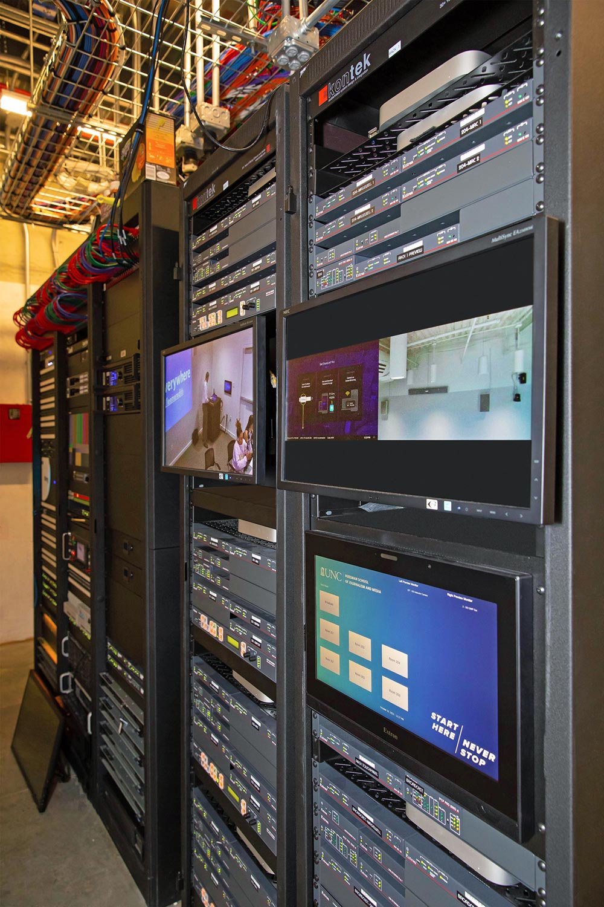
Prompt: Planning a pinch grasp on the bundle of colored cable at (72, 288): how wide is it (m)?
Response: 0.17 meters

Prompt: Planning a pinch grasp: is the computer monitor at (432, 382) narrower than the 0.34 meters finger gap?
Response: No

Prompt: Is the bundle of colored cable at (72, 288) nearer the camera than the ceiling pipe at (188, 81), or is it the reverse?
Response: The ceiling pipe

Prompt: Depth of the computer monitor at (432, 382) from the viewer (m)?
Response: 0.97 meters

